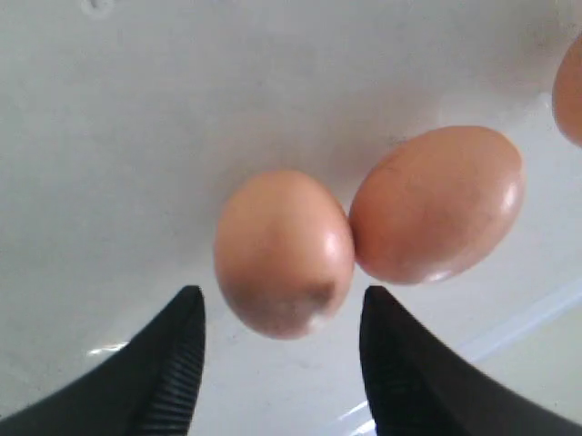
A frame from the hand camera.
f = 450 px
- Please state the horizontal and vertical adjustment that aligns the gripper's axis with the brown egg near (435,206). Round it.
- 0.04 m right, 0.03 m up.
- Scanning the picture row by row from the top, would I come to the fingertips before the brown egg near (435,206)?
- No.
